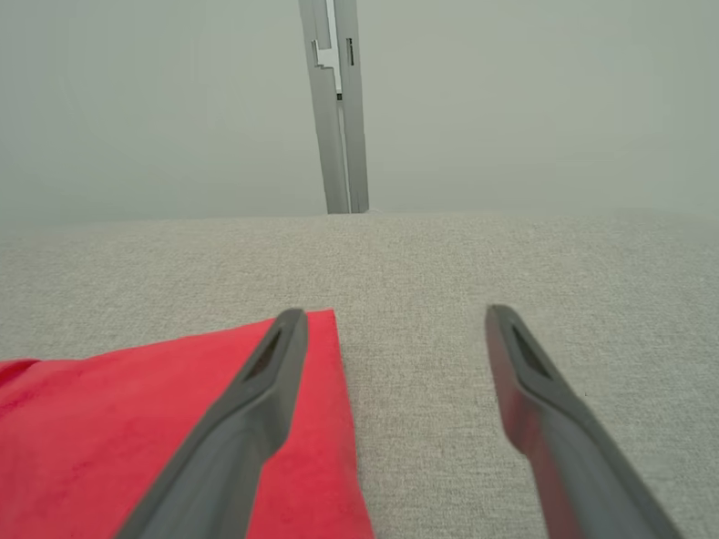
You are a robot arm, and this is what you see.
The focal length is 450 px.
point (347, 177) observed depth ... 76 cm
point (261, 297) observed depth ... 33 cm
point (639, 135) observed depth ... 67 cm
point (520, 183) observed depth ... 73 cm
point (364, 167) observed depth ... 75 cm
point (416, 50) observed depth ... 65 cm
